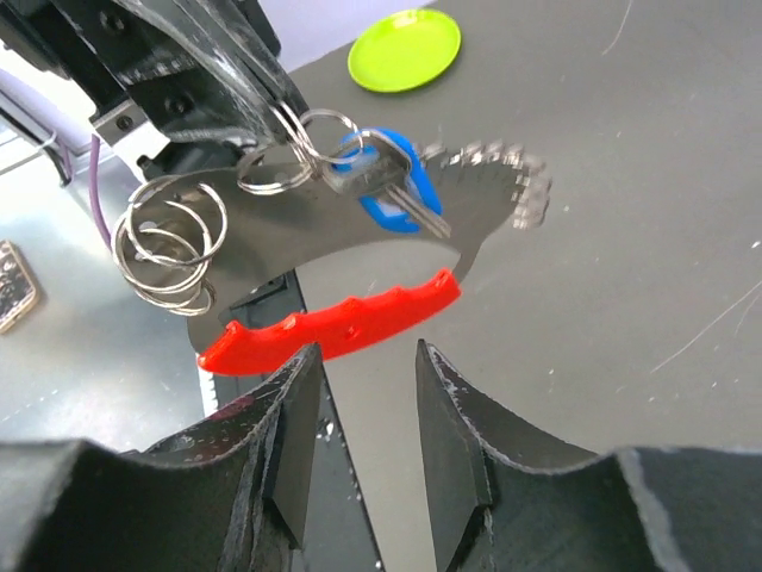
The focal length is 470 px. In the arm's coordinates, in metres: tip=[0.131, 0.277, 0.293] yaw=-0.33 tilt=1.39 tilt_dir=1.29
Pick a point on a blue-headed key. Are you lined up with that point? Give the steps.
Blue-headed key: pixel (387, 178)
Going straight down, the gripper lands at: (453, 473)
Gap right in the picture: about 0.015 m (measured in the arm's xy plane; from this camera angle, the point appears left of the landing spot)
Gap up in the picture: about 0.036 m
Picture right, in the arm's axes = (cos(yaw), sin(yaw)) = (cos(-0.33), sin(-0.33)) = (0.946, -0.324)
Picture up, in the arm's axes = (-sin(yaw), cos(yaw)) = (0.324, 0.946)
Move = gap right * picture right + gap up * picture up = 0.015 * (0.946, -0.324) + 0.036 * (0.324, 0.946) = (0.026, 0.029) m
Target = tip + move = (0.131, 0.277) + (0.026, 0.029) = (0.157, 0.306) m
Distance to move = sqrt(0.026^2 + 0.029^2) = 0.039 m
Lined up (within 0.02 m)? 0.039 >= 0.02, so no
